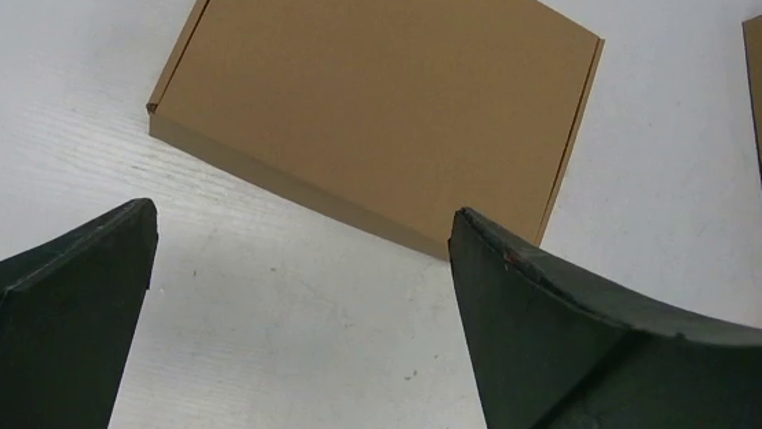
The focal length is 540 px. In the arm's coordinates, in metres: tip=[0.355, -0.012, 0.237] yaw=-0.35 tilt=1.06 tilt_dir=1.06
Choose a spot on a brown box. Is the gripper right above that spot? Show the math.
Brown box: pixel (354, 70)
Going straight down, the gripper lands at: (225, 226)
Error right in the image ≈ 0.069 m
Error up in the image ≈ 0.094 m
Image right, in the arm's axes = (cos(yaw), sin(yaw)) = (cos(-0.35), sin(-0.35)) = (0.939, -0.343)
Image up, in the arm's axes = (-sin(yaw), cos(yaw)) = (0.343, 0.939)
Move = error right · image right + error up · image up = 0.069 · (0.939, -0.343) + 0.094 · (0.343, 0.939) = (0.097, 0.065) m
Target = tip + move = (0.355, -0.012) + (0.097, 0.065) = (0.452, 0.053) m
Distance to move = √(0.097² + 0.065²) = 0.117 m
Lined up (within 0.02 m)? 0.117 ≥ 0.02, so no
